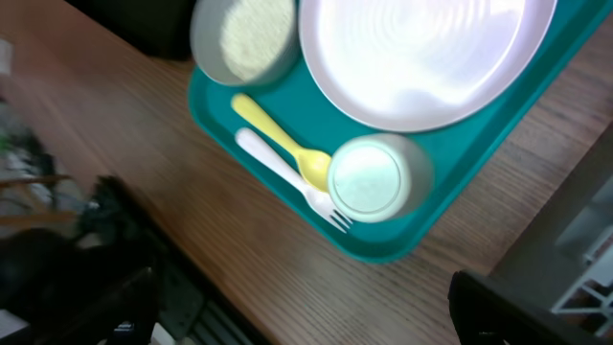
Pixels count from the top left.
Q: In the direction the gripper is pointing, how far off is the teal tray @ (461, 145)?
(A) 9.4 cm
(B) 17.0 cm
A: (B) 17.0 cm
Q: Give the lateral move that would center the gripper on the teal tray @ (461, 145).
(A) 12.9 cm right
(B) 12.9 cm left
A: (A) 12.9 cm right
